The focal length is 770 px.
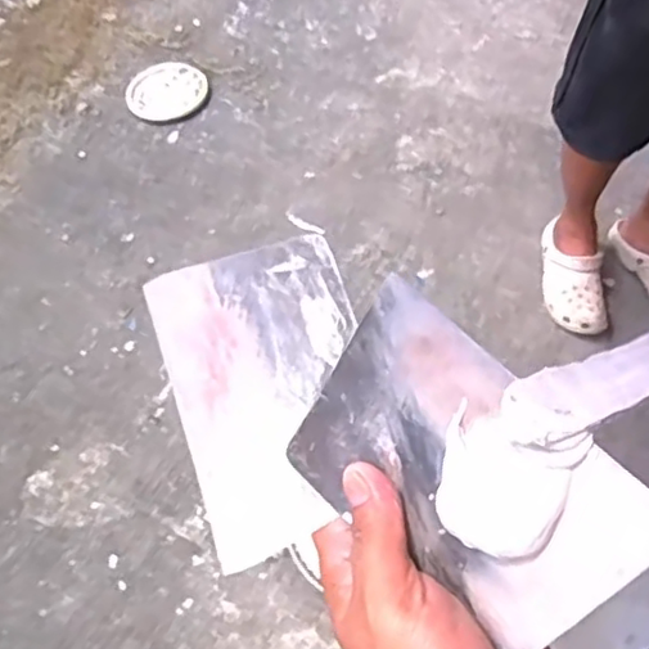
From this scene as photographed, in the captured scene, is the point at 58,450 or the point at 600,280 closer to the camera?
the point at 58,450

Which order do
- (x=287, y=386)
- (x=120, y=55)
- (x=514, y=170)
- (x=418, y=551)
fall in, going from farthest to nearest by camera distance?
1. (x=120, y=55)
2. (x=514, y=170)
3. (x=287, y=386)
4. (x=418, y=551)

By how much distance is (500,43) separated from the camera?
6.902 feet

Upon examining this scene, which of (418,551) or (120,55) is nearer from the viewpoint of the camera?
(418,551)

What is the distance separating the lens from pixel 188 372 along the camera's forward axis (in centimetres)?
36.3

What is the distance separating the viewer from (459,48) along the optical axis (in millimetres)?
2097

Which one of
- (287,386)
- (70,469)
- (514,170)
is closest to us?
(287,386)

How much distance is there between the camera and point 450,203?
1.771m

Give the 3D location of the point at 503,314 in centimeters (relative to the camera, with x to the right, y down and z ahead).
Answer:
(38.3, -2.1, 165.1)

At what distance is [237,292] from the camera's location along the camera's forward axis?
359 mm

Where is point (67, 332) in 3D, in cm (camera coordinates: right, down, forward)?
(-54.8, 1.7, 163.9)

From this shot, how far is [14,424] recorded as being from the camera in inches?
59.78

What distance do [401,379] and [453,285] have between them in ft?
4.569

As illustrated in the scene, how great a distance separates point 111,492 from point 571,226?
1066 millimetres

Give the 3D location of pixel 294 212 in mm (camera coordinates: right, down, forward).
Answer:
(-68, -258, 1788)

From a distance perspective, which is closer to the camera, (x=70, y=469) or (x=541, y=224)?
(x=70, y=469)

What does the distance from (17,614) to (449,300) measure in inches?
40.86

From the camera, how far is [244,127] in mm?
1956

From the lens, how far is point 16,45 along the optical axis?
7.161 ft

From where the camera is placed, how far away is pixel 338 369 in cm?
32.9

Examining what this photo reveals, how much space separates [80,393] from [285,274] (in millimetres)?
1309

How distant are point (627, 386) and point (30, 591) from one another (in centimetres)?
130.2

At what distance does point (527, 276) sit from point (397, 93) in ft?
2.127
